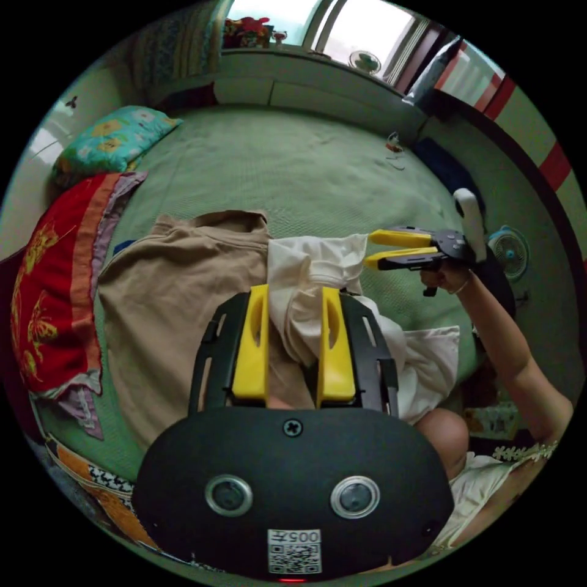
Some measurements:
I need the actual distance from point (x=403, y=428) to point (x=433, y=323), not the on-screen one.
17.2 inches

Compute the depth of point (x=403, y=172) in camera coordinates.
25.4 inches

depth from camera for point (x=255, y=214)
9.4 inches

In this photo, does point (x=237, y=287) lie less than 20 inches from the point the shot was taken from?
yes

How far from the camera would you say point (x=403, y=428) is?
1.7 inches

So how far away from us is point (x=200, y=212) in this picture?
11.9 inches

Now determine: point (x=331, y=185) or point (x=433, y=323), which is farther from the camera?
point (x=331, y=185)

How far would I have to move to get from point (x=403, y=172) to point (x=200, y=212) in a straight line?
37.8 inches

